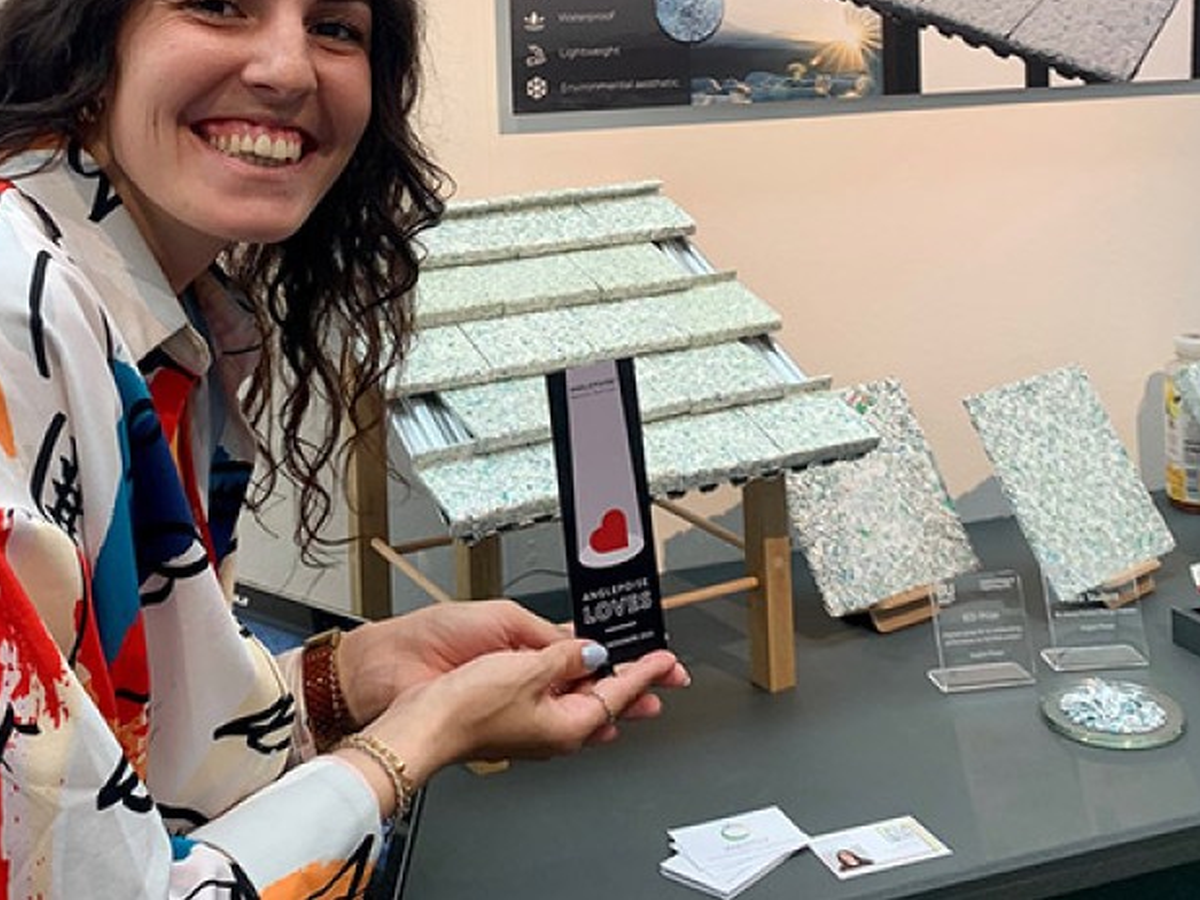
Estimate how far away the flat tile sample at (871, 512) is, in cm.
159.4
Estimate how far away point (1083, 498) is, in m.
1.654
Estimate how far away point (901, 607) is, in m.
1.591
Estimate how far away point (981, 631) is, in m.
1.445
